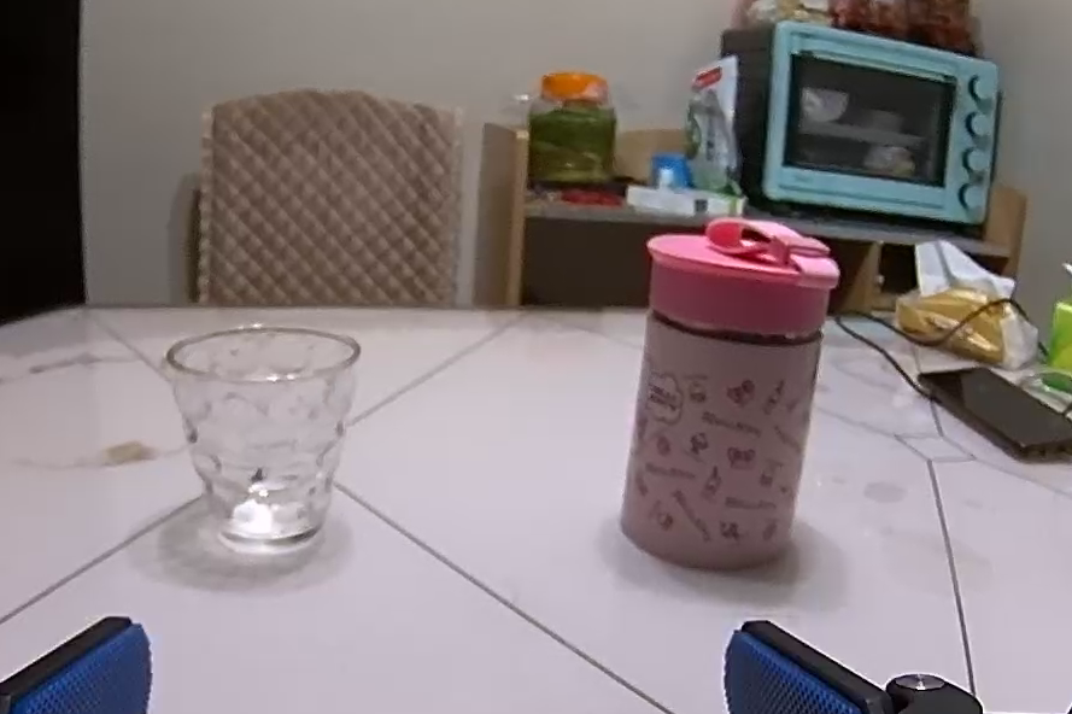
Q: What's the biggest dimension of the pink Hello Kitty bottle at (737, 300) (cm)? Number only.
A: 16.3
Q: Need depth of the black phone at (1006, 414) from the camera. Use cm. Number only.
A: 57.6
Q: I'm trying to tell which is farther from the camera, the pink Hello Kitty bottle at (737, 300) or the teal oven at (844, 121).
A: teal oven
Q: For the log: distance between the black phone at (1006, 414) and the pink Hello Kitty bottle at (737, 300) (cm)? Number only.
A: 37.0
